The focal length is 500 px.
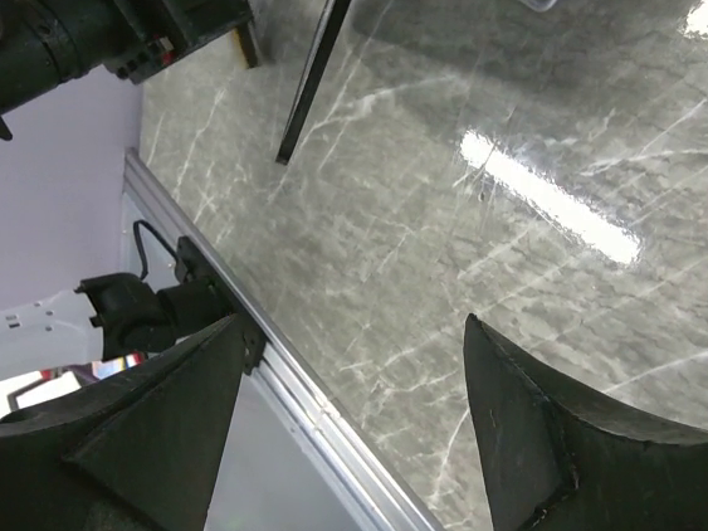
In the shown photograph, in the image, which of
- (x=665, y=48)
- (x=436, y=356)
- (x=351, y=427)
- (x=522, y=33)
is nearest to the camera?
(x=665, y=48)

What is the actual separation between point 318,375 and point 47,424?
0.44 m

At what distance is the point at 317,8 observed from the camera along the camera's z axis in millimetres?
395

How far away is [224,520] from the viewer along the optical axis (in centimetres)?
75.9

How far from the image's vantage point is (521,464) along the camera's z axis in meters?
0.09

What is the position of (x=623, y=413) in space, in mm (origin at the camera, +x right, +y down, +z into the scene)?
(41, 22, 72)

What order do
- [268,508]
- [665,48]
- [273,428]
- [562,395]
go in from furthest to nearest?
[268,508] > [273,428] > [665,48] > [562,395]

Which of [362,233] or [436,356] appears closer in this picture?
[436,356]

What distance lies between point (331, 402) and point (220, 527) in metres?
0.45

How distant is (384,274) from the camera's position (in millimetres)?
399

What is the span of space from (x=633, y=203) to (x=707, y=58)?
0.07 meters

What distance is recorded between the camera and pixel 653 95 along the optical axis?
237 millimetres

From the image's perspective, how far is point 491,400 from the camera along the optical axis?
0.11 meters

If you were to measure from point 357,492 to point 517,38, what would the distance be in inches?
16.44

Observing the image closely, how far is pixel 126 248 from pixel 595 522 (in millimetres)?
869

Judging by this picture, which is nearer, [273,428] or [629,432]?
[629,432]

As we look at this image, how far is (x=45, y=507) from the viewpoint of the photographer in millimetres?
62

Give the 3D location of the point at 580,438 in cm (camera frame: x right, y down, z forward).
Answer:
(3.2, 2.4, 6.8)

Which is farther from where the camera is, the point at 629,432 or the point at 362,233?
the point at 362,233

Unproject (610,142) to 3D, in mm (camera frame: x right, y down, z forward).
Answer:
(136, -65, 256)

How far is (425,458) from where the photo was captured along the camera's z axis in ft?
1.33

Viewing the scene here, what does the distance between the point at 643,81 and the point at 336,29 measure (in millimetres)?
221

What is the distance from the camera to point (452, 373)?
1.202 feet
